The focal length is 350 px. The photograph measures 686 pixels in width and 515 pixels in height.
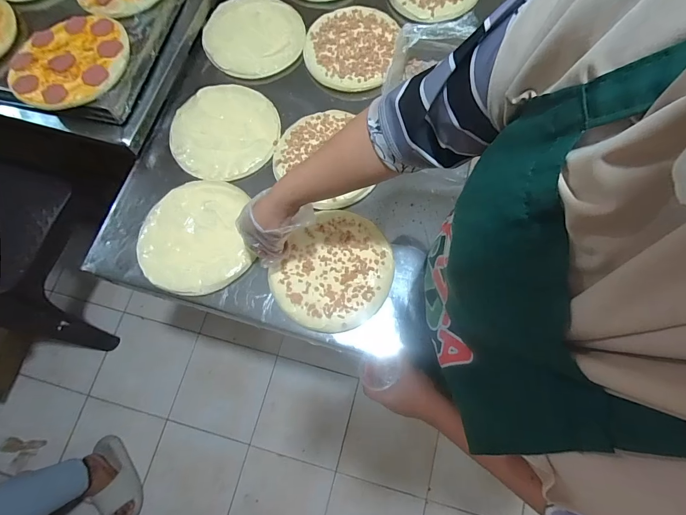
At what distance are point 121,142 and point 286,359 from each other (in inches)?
33.67

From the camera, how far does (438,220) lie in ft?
1.970

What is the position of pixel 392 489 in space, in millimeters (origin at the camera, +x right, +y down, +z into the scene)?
(163, 752, 1103)

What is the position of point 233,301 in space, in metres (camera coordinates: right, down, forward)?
(-0.180, 0.074, 0.576)

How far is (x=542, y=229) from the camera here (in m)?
0.214

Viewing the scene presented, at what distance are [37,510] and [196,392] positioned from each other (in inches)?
18.16

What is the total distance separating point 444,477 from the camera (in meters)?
1.091

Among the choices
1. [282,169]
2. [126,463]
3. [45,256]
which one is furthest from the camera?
[126,463]

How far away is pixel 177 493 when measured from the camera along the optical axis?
3.717 ft

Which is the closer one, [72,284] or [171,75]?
[171,75]

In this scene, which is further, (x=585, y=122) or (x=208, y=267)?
(x=208, y=267)

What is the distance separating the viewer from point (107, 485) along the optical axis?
3.546 ft

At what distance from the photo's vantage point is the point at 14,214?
91.0 centimetres

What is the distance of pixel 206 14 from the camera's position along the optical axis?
2.380ft

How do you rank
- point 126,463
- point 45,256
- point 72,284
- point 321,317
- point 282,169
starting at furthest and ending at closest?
point 72,284
point 126,463
point 45,256
point 282,169
point 321,317

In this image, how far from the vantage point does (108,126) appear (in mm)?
635

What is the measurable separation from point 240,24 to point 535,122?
2.321 feet

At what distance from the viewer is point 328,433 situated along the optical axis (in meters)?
1.151

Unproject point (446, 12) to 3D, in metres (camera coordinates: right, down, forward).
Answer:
(0.213, -0.503, 0.721)

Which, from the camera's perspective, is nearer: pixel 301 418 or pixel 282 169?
pixel 282 169

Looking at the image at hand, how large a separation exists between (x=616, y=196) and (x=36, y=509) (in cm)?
127.0

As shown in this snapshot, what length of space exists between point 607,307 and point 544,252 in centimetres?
5.0

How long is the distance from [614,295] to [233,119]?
0.665 meters
